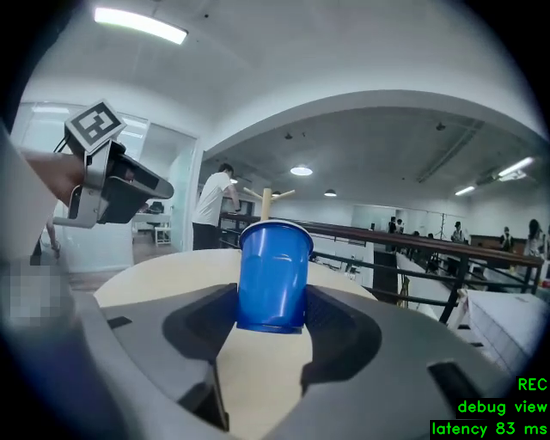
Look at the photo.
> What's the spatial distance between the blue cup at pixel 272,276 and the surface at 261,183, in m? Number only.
5.6
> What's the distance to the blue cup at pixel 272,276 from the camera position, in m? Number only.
0.1
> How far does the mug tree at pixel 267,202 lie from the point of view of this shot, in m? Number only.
0.3
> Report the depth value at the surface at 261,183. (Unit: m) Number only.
5.5
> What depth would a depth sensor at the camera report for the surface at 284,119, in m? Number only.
1.2
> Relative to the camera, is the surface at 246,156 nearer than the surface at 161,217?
nope
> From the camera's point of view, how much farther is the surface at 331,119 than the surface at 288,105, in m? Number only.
1.2
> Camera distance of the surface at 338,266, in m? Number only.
4.9
